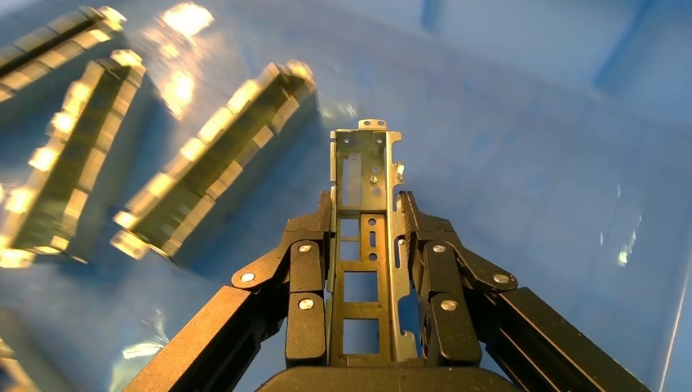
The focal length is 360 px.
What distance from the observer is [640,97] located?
0.310 m

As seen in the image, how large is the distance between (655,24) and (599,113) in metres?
0.136

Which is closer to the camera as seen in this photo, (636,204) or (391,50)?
(636,204)

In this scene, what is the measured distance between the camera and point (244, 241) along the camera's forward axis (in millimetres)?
269

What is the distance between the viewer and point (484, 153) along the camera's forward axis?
0.963ft

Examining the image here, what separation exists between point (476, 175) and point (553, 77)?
13.3cm

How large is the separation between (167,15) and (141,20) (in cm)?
2.8

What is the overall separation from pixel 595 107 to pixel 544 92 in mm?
43

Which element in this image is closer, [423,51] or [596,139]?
[596,139]

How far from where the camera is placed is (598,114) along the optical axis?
12.00 inches

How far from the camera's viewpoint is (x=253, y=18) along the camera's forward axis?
372mm

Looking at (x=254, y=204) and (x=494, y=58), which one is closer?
(x=254, y=204)

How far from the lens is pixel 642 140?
29.1cm

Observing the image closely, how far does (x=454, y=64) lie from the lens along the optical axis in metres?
0.336

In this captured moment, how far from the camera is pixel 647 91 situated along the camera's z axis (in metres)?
0.313

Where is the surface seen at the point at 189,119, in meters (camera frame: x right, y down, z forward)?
(-0.143, -0.072, 0.319)

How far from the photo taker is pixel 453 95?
1.052 feet

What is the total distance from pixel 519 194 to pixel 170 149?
29.2 centimetres

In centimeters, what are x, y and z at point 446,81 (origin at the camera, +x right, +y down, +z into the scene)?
(9.1, -11.0, 32.8)

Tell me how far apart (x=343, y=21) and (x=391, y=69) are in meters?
0.082

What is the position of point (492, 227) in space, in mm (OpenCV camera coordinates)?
(109, 21, 267)
